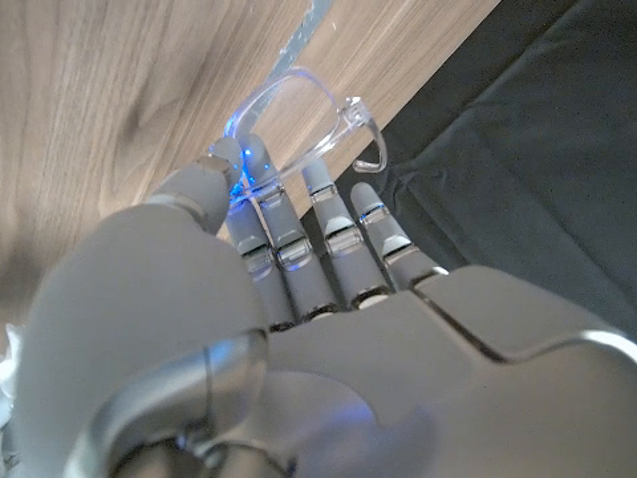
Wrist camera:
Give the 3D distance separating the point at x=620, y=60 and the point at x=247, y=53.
About 15.4 in, straight-line.

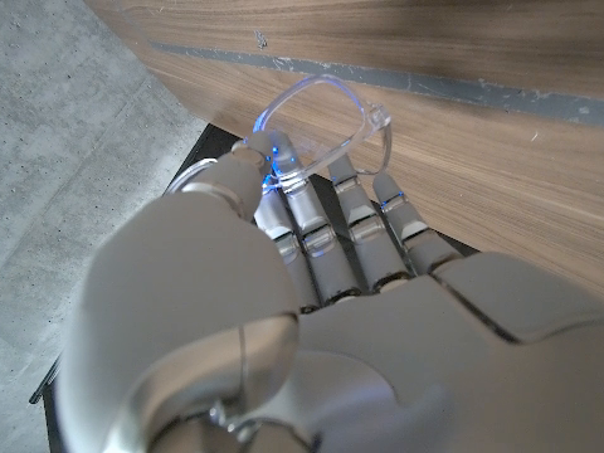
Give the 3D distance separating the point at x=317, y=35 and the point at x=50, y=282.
About 38.3 in, straight-line.

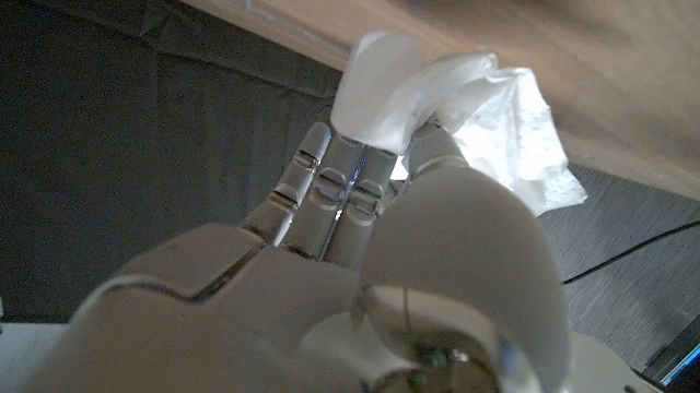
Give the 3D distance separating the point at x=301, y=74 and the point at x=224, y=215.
About 16.0 in, straight-line.

